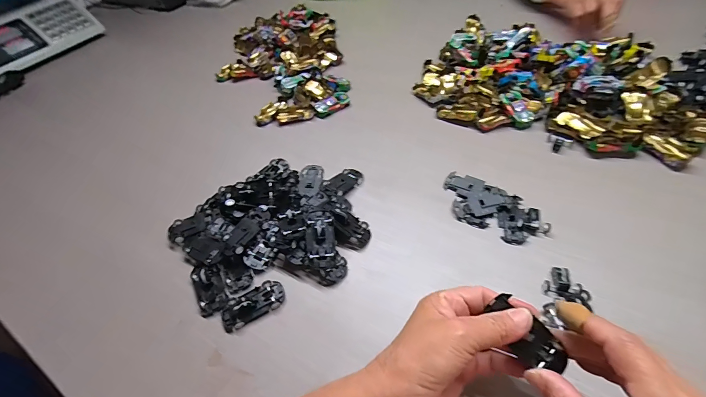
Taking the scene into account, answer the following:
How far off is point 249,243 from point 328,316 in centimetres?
12.4

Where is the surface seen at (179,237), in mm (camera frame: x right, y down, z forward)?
(-210, 47, 413)

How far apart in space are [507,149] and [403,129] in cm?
15.6

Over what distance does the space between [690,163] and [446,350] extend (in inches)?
16.73

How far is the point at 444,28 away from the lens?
0.73 metres

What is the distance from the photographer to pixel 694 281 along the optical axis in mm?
325

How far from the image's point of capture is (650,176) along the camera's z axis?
1.352 feet

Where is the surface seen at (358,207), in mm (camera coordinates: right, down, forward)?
(7, 11, 421)

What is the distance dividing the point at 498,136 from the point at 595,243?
0.636 ft

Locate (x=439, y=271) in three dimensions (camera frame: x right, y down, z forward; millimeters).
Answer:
(93, 78, 368)

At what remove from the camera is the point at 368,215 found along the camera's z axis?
0.41 m

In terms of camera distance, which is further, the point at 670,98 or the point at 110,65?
the point at 110,65

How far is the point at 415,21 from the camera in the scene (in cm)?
76.8

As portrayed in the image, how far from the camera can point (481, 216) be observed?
0.39 meters

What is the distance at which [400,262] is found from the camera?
0.38 meters

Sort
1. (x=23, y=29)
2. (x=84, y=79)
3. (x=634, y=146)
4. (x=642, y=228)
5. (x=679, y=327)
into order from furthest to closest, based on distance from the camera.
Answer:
(x=84, y=79), (x=23, y=29), (x=634, y=146), (x=642, y=228), (x=679, y=327)

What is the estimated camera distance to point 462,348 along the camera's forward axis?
0.23m

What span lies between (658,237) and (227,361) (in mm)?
453

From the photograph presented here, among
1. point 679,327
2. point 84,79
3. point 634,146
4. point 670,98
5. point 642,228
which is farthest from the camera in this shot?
point 84,79

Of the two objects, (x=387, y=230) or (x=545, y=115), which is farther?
(x=545, y=115)

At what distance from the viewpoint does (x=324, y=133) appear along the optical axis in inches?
21.99

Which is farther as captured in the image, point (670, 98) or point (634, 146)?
point (670, 98)

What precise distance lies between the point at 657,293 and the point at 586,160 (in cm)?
18.5
